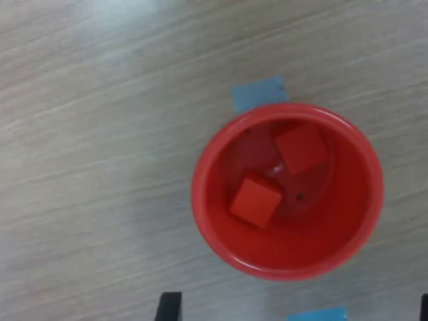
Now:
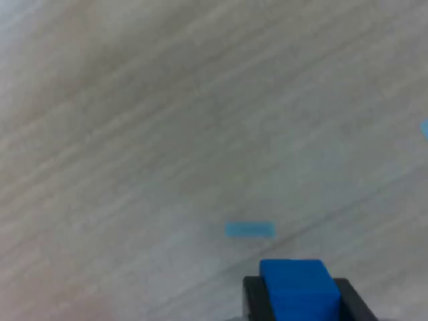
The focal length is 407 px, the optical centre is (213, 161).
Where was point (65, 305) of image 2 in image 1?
[360, 57]
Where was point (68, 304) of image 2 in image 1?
[363, 58]
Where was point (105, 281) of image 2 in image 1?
[397, 46]
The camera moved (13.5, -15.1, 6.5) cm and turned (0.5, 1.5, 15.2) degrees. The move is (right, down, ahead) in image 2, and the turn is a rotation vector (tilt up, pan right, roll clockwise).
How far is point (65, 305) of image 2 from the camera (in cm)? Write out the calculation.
Match in image 1: (360, 57)
Lens distortion: small
Corrected for the turn = (360, 57) rotated by (-0.5, -1.5, -15.2) degrees = (316, 28)
Disparity in y = 28 − 305 = -277 px
Pixels from centre = 28 − 161 = -133 px
Depth = (focal length × move down − pixels from centre × move ahead) / disparity = (407 × (-15.1) − (-133) × 6.5) / (-277) = (-6145.7 − (-864.5)) / (-277) = -5281.2 / (-277) = 19.1 cm
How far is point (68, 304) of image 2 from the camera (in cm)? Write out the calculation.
Match in image 1: (363, 58)
Lens distortion: small
Corrected for the turn = (363, 58) rotated by (-0.5, -1.5, -15.2) degrees = (319, 29)
Disparity in y = 29 − 304 = -275 px
Pixels from centre = 29 − 161 = -132 px
Depth = (focal length × move down − pixels from centre × move ahead) / disparity = (407 × (-15.1) − (-132) × 6.5) / (-275) = (-6145.7 − (-858)) / (-275) = -5287.7 / (-275) = 19.2 cm
